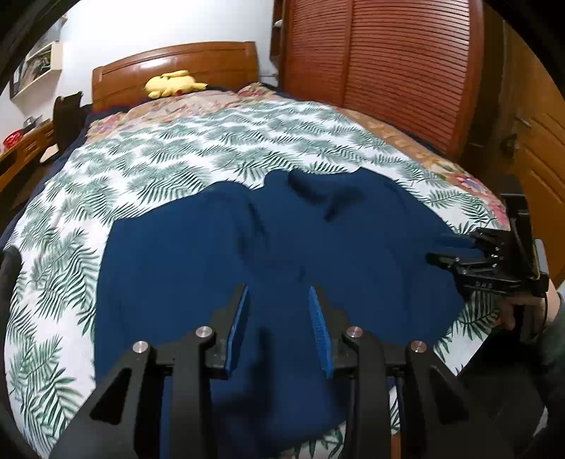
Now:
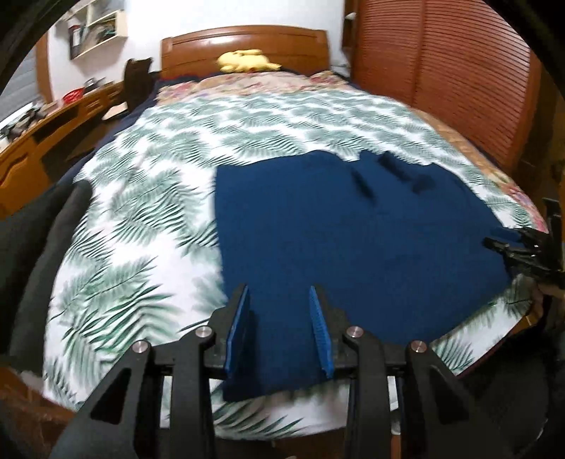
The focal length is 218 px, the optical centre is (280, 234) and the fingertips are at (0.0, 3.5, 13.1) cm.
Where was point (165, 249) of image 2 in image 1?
[69, 326]
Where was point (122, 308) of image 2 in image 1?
[46, 388]
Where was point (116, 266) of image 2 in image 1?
[39, 344]
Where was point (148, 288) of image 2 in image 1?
[59, 370]
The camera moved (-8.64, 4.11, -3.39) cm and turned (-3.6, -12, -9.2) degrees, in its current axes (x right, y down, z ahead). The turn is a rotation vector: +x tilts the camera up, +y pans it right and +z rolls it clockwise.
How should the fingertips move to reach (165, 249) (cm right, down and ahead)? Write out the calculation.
Match in image 1: (69, 326)
Lens distortion: too large to triangulate
Estimated depth ≈ 22.7 cm
Right of the camera ≈ -13.5 cm
Down from the camera ≈ 1.6 cm
From the fingertips = (right, down, depth) − fingertips = (-13.5, 1.6, 22.7) − (0.0, 3.5, 13.1) = (-13.5, -1.9, 9.6) cm
Between the fingers? no
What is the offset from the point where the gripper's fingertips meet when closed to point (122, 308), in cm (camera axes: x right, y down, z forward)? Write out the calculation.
Match in image 1: (46, 388)
Lens distortion: too large to triangulate
Estimated depth ≈ 15.8 cm
Right of the camera ≈ -15.2 cm
Down from the camera ≈ 7.0 cm
From the fingertips = (right, down, depth) − fingertips = (-15.2, 7.0, 15.8) − (0.0, 3.5, 13.1) = (-15.2, 3.5, 2.7) cm
Between the fingers? no
